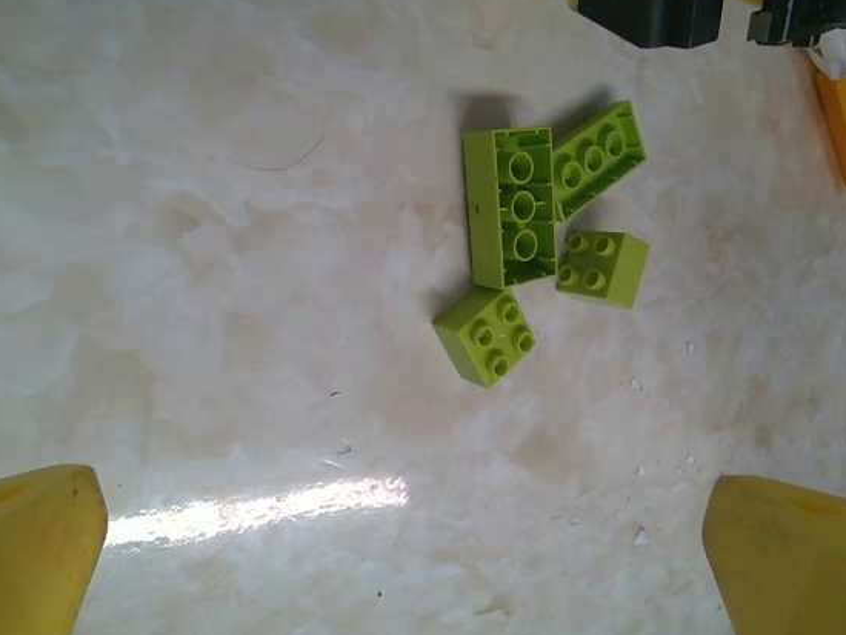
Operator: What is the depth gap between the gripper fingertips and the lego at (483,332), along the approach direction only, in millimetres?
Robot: 145 millimetres
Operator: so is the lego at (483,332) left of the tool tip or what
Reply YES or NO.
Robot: NO
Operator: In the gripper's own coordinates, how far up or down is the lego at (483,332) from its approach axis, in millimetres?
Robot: down: 56 millimetres
